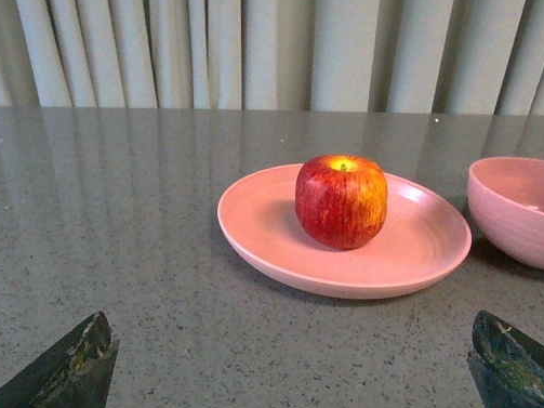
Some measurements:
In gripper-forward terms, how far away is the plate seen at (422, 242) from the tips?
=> Roughly 218 millimeters.
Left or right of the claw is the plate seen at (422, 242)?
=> right
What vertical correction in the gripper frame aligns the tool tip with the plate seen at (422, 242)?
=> Down: 116 millimeters.
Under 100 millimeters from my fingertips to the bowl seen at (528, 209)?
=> no
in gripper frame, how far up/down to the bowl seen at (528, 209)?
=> Down: 65 millimeters.
